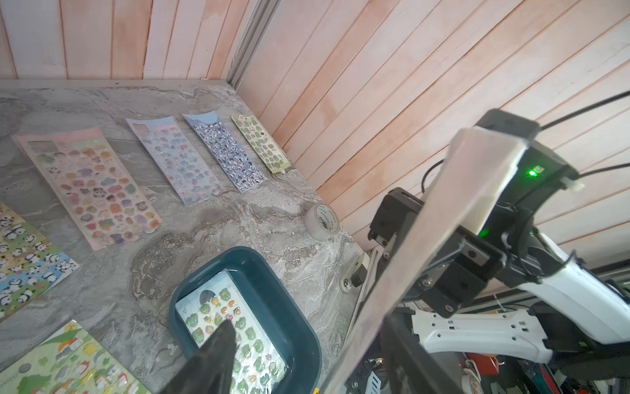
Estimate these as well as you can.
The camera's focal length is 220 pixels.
Q: Identify whether the dark teal storage box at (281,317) is left or right of the gripper in the image.
A: left
Q: How far forward until the jaws are level with the dark teal storage box? (Unit: cm) Number only.
A: 21.0
